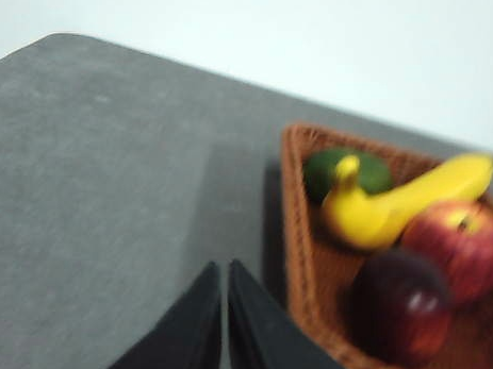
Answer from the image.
Operator: Must the jaws be moved left so they line up with the plum?
(A) No
(B) Yes
Robot: (A)
Operator: Robot, how far are your fingertips from the green fruit?
(A) 0.169 m
(B) 0.307 m
(C) 0.093 m
Robot: (B)
Operator: From where this photo was taken, how far away is the plum?
(A) 0.157 m
(B) 0.276 m
Robot: (B)
Operator: Is the basket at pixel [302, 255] left or right of the robot hand?
(A) left
(B) right
Robot: (B)
Operator: The gripper tips — how far from the apple?
(A) 0.134 m
(B) 0.261 m
Robot: (B)
Operator: What's the along-axis gap between the gripper tips and the basket?
(A) 0.065 m
(B) 0.302 m
(C) 0.140 m
Robot: (C)
